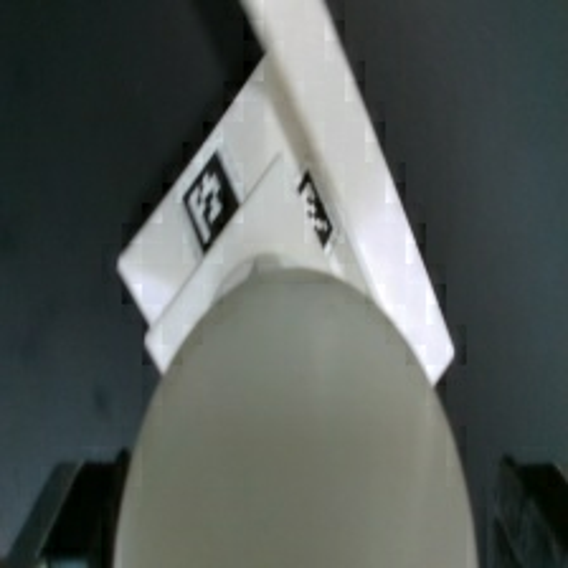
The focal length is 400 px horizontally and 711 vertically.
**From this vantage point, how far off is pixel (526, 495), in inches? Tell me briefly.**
Roughly 3.0 inches.

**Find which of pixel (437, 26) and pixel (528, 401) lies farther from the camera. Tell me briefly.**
I'd go with pixel (528, 401).

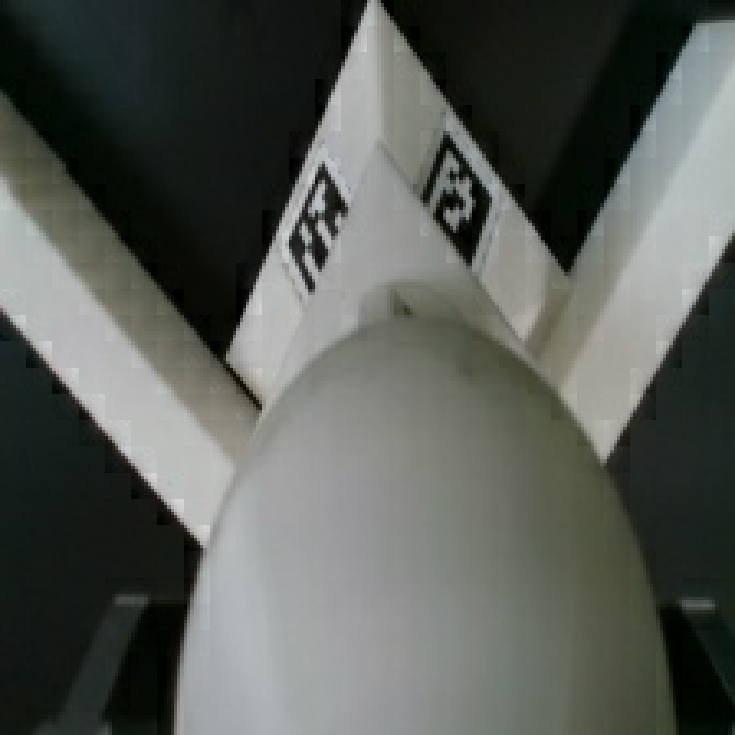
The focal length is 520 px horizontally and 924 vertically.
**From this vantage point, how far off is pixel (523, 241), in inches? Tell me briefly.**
Roughly 6.7 inches.

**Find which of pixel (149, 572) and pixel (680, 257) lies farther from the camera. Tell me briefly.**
I'd go with pixel (149, 572).

